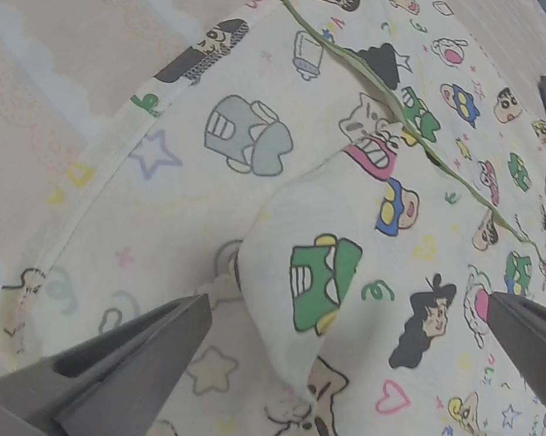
Prompt: If I'm looking through this camera, how far away is the spot at [352, 64], in inches?
Response: The spot at [352, 64] sits about 7.4 in away.

Prompt: If I'm looking through this camera, how far away is the spot at [371, 113], in inches?
Response: The spot at [371, 113] sits about 7.2 in away.

Prompt: If I'm looking through this camera, how far away is the spot at [319, 120], in inches?
Response: The spot at [319, 120] sits about 6.6 in away.

